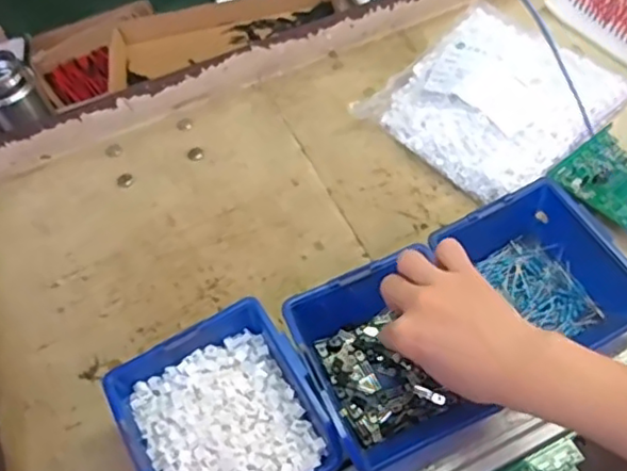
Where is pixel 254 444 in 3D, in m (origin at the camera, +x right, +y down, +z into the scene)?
(-0.038, 0.139, 0.441)

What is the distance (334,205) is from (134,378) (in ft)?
0.749

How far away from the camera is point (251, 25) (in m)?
0.920

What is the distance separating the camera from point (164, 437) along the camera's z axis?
0.443 m

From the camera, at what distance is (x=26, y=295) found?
57.2 centimetres

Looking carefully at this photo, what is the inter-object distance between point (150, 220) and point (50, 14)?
6.322 ft

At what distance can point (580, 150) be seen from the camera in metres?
0.583

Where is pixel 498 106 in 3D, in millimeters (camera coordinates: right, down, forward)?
(169, -118, 588)

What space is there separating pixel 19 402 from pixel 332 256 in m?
0.263

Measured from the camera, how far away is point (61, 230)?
2.003 feet

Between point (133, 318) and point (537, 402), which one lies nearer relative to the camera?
point (537, 402)

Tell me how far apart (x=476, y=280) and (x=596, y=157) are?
24.8 cm

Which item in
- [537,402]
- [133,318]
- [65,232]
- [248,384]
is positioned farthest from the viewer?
[65,232]

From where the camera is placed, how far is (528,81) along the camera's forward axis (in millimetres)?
606

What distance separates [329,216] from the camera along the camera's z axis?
0.589 metres

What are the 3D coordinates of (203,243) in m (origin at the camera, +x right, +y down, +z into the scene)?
(-0.095, 0.007, 0.585)

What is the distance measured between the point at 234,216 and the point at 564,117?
31.2 cm

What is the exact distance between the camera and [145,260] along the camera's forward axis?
0.582 m

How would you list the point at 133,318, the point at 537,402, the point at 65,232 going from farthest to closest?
the point at 65,232
the point at 133,318
the point at 537,402

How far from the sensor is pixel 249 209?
0.601 metres

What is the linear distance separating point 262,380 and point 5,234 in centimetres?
29.7

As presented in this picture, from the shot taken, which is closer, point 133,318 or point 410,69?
point 133,318

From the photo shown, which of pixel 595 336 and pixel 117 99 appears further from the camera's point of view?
pixel 117 99
